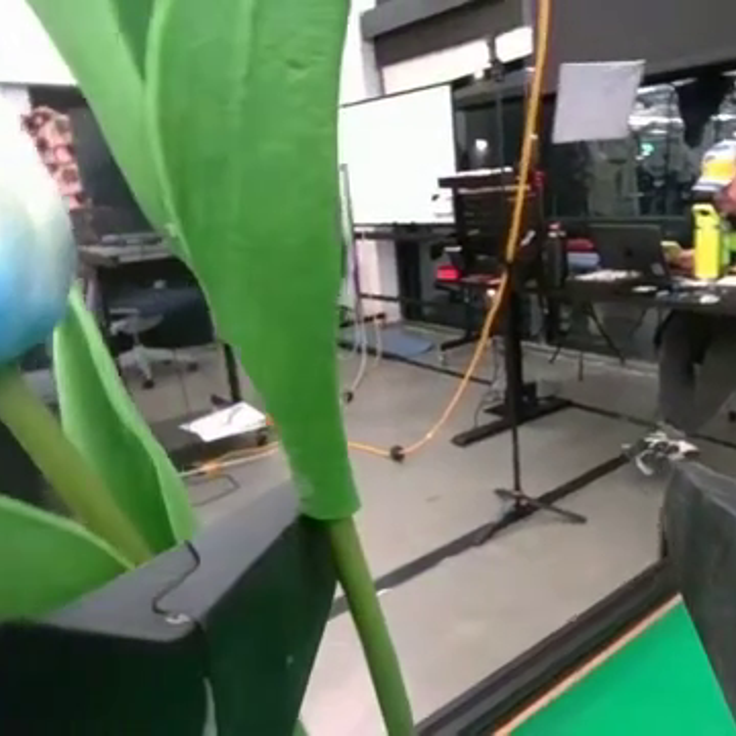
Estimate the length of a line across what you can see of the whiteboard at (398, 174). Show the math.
True span ≈ 81.9 cm
Opposite edges: (395, 94), (400, 221)
Span in pixels = sqrt((400 - 395)^2 + (221 - 94)^2) = 127 px
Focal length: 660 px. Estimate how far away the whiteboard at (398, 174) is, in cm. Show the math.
Distance from the camera = focal length * true span / span in pixels = 660 * 81.9 / 127 = 425.6 cm
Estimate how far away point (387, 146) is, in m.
4.502
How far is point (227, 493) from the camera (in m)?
2.590
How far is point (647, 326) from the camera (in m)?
3.700
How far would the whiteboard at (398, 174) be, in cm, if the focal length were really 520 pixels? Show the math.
Distance from the camera = focal length * true span / span in pixels = 520 * 81.9 / 127 = 335.3 cm
